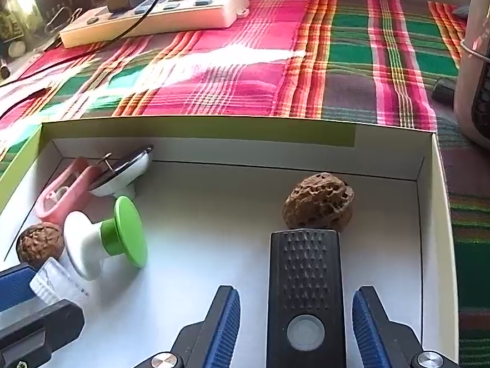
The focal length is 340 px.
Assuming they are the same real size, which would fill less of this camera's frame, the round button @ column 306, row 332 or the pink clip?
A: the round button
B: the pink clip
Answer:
B
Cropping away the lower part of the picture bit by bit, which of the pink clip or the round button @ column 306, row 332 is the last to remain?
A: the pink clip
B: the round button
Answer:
A
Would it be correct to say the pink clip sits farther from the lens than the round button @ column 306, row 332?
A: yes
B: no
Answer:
A
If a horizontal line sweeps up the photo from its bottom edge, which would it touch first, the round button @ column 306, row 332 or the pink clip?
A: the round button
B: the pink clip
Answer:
A
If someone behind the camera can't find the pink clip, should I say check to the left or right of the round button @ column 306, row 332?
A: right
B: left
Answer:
B
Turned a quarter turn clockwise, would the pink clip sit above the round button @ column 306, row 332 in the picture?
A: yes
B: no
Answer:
A
